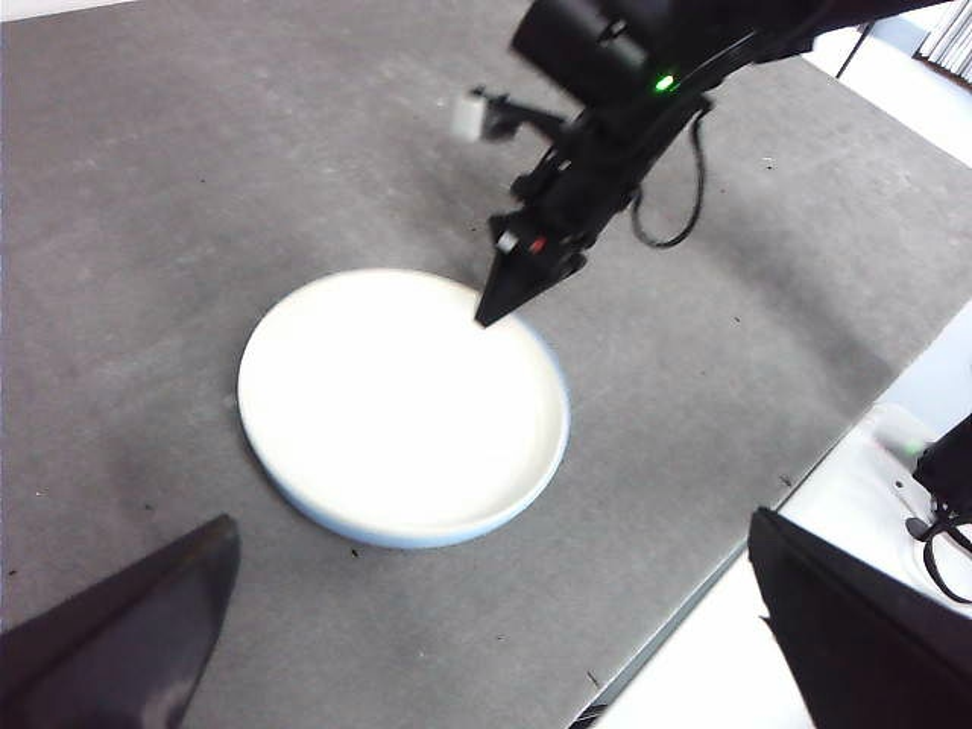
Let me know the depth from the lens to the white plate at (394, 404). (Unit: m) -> 0.463 metres.
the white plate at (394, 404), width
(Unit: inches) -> 8.6 inches.
